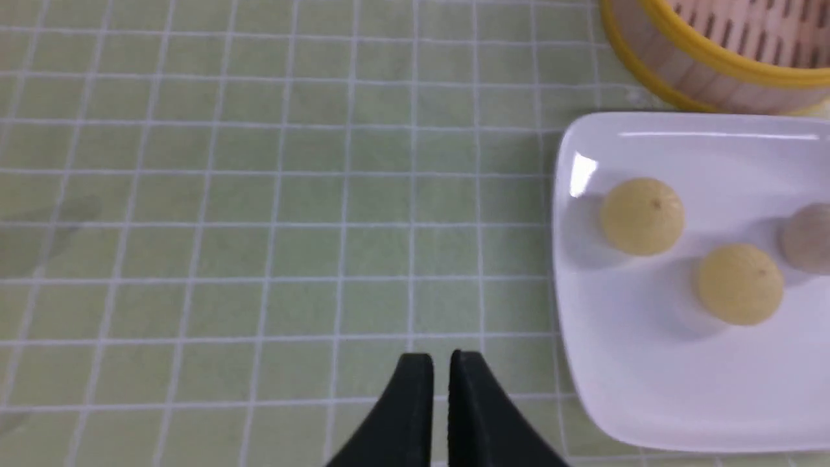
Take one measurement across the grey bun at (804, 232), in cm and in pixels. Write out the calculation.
True size ≈ 4.5 cm
Opposite edges: (804, 207), (804, 271)
Size in pixels = 271 - 207 = 64 px
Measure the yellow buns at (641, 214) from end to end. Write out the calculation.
True size ≈ 5.5 cm
Opposite edges: (641, 177), (641, 255)
Size in pixels = 255 - 177 = 78 px
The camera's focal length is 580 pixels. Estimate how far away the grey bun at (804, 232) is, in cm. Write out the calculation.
Depth = focal length * true size / size in pixels = 580 * 4.5 / 64 = 40.8 cm
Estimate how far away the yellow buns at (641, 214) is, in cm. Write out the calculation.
Depth = focal length * true size / size in pixels = 580 * 5.5 / 78 = 40.9 cm
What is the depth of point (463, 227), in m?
0.414
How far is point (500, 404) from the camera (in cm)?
9.3
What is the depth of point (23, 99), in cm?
42.8
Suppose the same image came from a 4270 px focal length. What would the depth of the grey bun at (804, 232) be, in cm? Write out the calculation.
Depth = focal length * true size / size in pixels = 4270 * 4.5 / 64 = 300.2 cm
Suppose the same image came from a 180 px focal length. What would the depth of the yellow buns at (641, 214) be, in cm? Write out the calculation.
Depth = focal length * true size / size in pixels = 180 * 5.5 / 78 = 12.7 cm
